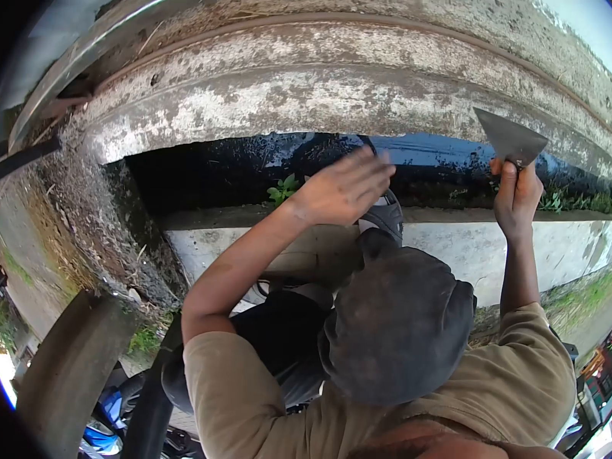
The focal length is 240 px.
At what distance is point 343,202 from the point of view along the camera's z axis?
0.302 meters

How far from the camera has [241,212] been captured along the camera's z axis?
674mm

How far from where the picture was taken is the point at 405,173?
0.877m

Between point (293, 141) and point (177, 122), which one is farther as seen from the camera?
point (293, 141)

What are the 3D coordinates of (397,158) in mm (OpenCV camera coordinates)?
(367, -289, 868)

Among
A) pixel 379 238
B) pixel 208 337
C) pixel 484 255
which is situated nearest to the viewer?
pixel 208 337

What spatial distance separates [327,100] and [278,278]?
0.459 meters

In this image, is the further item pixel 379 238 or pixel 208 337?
pixel 379 238

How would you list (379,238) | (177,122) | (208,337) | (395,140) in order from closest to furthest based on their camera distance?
(208,337), (177,122), (379,238), (395,140)

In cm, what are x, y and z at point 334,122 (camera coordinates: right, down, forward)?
(3.5, -13.8, 28.1)

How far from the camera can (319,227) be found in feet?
1.898

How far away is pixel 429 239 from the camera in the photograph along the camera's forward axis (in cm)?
56.8

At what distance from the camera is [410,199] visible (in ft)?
2.235

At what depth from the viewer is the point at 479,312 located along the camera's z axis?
70.2 centimetres

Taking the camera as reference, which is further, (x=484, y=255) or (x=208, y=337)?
(x=484, y=255)

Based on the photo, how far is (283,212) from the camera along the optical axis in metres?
0.334

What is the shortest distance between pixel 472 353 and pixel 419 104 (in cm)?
32.7

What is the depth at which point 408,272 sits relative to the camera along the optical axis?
0.181 metres

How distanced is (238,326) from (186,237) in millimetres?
294

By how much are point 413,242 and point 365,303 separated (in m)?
0.473

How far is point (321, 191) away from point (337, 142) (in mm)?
611

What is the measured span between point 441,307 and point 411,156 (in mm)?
874

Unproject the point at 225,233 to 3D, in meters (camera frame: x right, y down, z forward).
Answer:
(-0.221, 0.011, 0.621)
